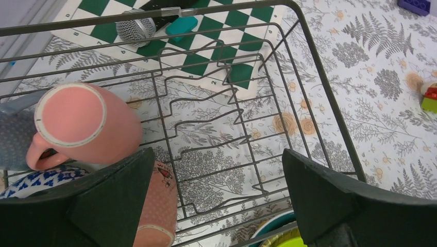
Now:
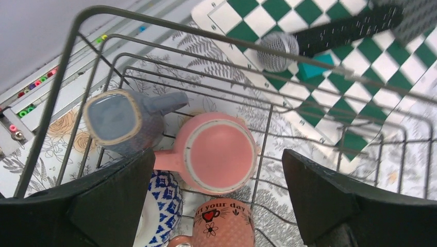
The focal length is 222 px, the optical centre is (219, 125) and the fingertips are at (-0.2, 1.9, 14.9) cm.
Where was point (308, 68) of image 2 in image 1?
[174, 29]
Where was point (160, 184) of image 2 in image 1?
[64, 177]
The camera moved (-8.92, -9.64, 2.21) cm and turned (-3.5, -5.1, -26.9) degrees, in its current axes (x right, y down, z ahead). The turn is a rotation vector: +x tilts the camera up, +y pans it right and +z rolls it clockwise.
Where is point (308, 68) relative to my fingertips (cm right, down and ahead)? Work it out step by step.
Same point in image 1: (174, 29)
Lens distortion: small
Corrected for the turn = (174, 29) rotated by (3.5, 5.1, 26.9) degrees = (245, 8)
Shift in x = 245 − 308 = -63 px
Pixels from centre = 245 − 219 = 26 px
Depth = (focal length × move right − pixels from centre × move ahead) ÷ shift = (222 × (-8.92) − 26 × 2.21) ÷ (-63) = (-1980.24 − 57.46) ÷ (-63) = -2037.7 ÷ (-63) = 32.3 cm
Right of the camera = (x − centre x) × depth ÷ focal length = (308 − 219) × 32.3 ÷ 222 = 12.9 cm
Down from the camera = (y − centre y) × depth ÷ focal length = (68 − 125) × 32.3 ÷ 222 = -8.3 cm
From the fingertips = (right, down, depth) − fingertips = (12.9, -8.3, 32.3) − (-0.2, 1.9, 14.9) = (13.1, -10.2, 17.4) cm
Between the fingers? no
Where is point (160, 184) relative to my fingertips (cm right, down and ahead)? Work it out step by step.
Same point in image 1: (64, 177)
Lens distortion: small
Corrected for the turn = (64, 177) rotated by (3.5, 5.1, 26.9) degrees = (88, 94)
Shift in y = 94 − 184 = -90 px
Pixels from centre = 94 − 125 = -31 px
Depth = (focal length × move down − pixels from centre × move ahead) ÷ shift = (222 × (-9.64) − (-31) × 2.21) ÷ (-90) = (-2140.08 − (-68.51)) ÷ (-90) = -2071.57 ÷ (-90) = 23.0 cm
Right of the camera = (x − centre x) × depth ÷ focal length = (160 − 219) × 23.0 ÷ 222 = -6.1 cm
Down from the camera = (y − centre y) × depth ÷ focal length = (184 − 125) × 23.0 ÷ 222 = 6.1 cm
From the fingertips = (right, down, depth) − fingertips = (-6.1, 6.1, 23.0) − (-0.2, 1.9, 14.9) = (-5.9, 4.2, 8.1) cm
Between the fingers? no
